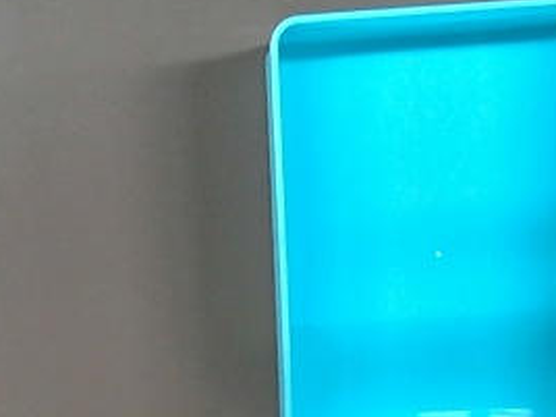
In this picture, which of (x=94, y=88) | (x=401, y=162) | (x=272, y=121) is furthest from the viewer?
(x=401, y=162)

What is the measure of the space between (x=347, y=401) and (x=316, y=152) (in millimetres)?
177

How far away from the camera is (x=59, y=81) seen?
51.3 centimetres

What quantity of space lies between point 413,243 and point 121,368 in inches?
8.55

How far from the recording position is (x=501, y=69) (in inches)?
21.66

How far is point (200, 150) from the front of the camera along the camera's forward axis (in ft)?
1.742

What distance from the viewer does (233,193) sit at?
1.765 feet

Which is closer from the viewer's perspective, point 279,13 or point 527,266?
point 279,13

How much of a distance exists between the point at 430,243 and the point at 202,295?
158 mm

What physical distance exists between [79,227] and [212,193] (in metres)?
0.092

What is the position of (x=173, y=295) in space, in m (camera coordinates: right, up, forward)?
(-0.072, -0.060, 0.543)

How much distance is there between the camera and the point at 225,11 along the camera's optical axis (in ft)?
1.708

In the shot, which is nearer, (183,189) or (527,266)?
(183,189)

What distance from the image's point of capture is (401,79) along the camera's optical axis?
0.543 meters

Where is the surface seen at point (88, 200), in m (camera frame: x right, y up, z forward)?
(-0.127, 0.006, 0.526)

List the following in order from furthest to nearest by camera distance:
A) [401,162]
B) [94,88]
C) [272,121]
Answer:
[401,162] > [94,88] > [272,121]

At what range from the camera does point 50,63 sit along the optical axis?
51.0cm

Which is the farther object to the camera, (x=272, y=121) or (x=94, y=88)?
(x=94, y=88)

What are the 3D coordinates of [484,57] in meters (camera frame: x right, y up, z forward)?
(0.130, 0.096, 0.548)

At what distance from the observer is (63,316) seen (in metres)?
0.534

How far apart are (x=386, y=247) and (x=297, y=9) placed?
16.8 cm

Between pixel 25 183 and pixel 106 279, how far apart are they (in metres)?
0.084

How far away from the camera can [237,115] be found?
1.741 feet
